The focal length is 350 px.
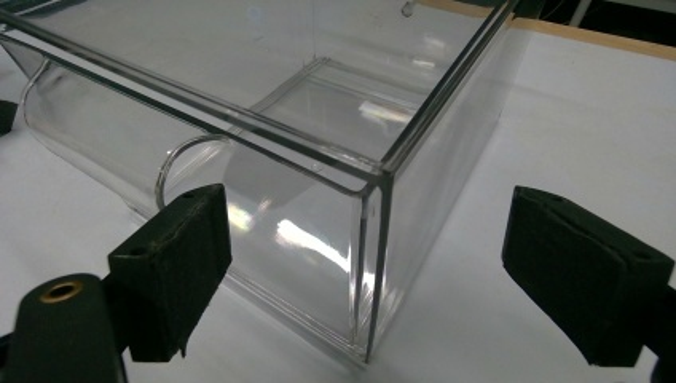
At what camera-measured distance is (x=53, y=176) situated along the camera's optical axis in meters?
0.22

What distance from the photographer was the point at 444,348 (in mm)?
146

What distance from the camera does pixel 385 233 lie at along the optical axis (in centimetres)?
7.1

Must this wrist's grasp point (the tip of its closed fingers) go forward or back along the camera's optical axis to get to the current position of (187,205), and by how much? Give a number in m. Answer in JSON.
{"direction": "back", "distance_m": 0.032}

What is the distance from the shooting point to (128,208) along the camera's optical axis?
198 mm

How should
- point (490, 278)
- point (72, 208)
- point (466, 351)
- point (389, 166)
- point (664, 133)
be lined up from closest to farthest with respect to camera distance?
point (389, 166) < point (466, 351) < point (490, 278) < point (72, 208) < point (664, 133)

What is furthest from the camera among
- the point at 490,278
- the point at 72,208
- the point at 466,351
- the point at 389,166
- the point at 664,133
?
the point at 664,133

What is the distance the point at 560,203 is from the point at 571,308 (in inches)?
0.94

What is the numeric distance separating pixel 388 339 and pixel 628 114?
0.785ft

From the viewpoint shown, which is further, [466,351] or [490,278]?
[490,278]

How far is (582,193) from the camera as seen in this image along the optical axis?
0.650 feet

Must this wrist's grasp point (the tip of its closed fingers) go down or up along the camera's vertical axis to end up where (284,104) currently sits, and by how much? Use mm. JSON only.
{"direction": "up", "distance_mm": 71}

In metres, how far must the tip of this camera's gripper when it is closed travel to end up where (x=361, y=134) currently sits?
0.13

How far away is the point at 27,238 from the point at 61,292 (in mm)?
174

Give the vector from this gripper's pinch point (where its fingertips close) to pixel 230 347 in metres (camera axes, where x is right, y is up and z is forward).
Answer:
(-0.055, -0.060, 0.036)

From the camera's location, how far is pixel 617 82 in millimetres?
269

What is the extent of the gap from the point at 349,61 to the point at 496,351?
22.9 centimetres

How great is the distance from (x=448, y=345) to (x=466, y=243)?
0.176ft

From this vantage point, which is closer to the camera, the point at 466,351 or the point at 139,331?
the point at 139,331

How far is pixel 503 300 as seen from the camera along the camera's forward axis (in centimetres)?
15.9

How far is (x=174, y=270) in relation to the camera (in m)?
0.07

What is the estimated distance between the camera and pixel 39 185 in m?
0.21

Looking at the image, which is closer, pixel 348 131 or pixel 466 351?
pixel 466 351

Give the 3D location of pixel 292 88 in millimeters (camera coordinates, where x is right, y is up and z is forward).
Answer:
(-35, 81, 273)

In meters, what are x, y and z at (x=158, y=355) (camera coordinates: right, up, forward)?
(-0.035, -0.032, 0.067)

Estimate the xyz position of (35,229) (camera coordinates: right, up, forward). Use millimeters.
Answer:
(-167, -21, 191)

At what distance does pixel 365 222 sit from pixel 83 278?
0.172 feet
